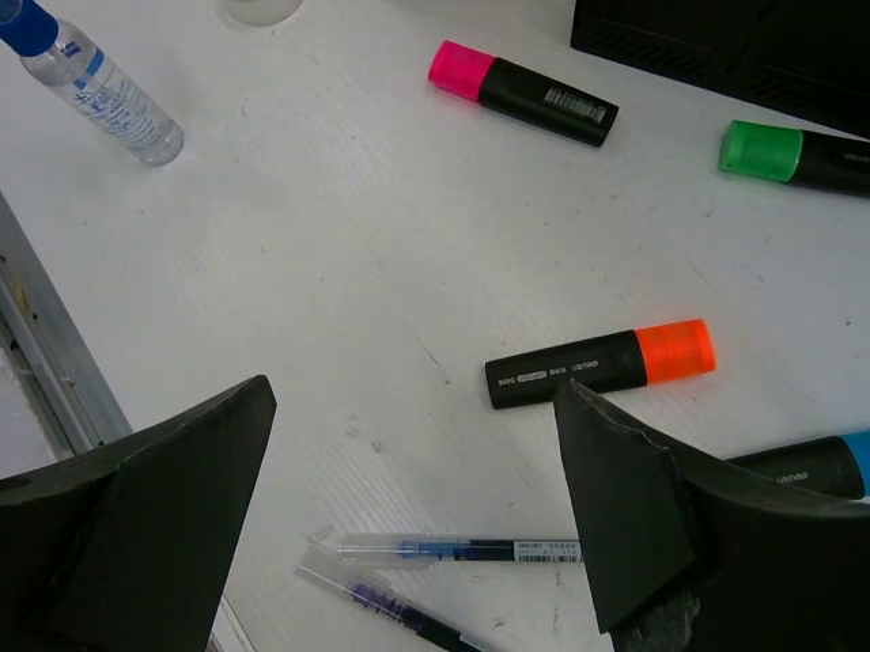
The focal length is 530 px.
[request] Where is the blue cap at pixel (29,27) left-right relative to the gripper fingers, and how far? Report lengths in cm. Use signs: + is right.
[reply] -17.1
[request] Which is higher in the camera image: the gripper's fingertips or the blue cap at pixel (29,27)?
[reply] the blue cap at pixel (29,27)
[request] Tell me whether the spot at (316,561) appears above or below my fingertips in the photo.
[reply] below
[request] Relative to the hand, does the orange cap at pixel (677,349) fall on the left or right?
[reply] right
